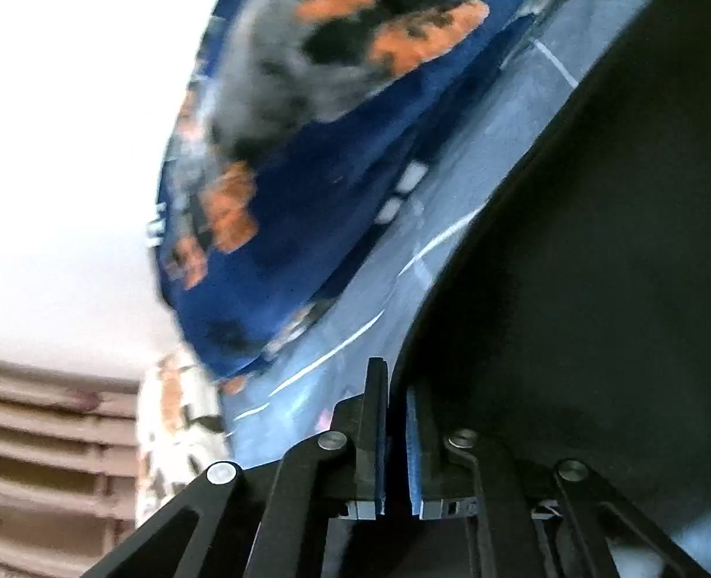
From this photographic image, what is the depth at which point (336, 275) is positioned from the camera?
26.8 cm

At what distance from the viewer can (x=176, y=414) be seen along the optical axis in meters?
0.632

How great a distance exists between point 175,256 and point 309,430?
228mm

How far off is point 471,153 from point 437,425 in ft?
0.496

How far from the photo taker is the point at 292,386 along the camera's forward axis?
343mm

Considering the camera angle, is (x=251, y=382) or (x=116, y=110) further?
(x=251, y=382)

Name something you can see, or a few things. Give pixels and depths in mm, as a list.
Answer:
- black cloth [656, 231]: 89 mm

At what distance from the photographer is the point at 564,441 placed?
11.1cm

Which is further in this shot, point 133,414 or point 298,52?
point 133,414

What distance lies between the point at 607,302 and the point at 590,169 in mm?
51

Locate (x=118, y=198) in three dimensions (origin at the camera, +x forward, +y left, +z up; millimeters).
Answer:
(402, 329, 119)

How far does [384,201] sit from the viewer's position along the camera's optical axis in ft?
0.727

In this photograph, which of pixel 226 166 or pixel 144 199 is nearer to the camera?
pixel 226 166

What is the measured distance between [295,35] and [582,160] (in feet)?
0.500

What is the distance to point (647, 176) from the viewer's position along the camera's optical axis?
0.298 feet

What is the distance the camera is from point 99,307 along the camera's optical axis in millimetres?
594

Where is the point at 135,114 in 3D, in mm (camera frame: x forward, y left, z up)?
(312, 253, 190)

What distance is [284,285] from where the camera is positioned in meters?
0.279
